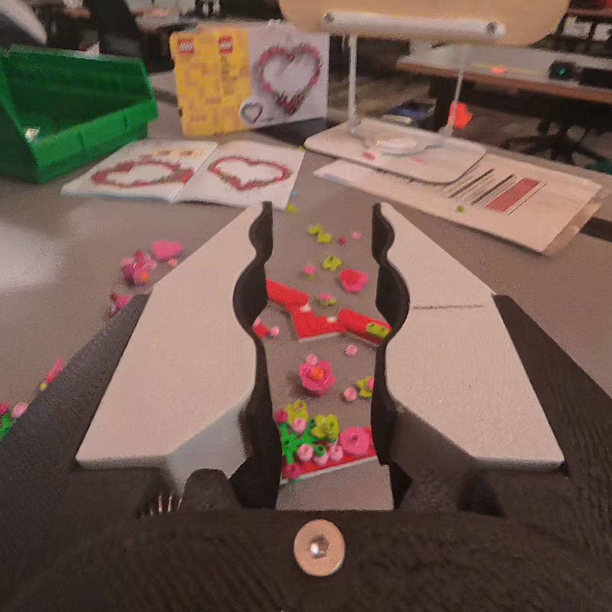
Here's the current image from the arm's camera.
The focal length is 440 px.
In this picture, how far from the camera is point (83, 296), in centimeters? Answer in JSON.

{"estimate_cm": 34.9}

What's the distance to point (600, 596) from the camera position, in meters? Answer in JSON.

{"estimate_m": 0.050}

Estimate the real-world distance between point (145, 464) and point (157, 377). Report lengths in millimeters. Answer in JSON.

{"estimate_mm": 16}

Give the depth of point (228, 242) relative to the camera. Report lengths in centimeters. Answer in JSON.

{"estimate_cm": 11.2}

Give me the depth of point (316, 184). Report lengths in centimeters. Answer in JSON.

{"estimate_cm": 50.7}

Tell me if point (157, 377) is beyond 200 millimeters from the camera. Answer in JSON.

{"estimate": false}

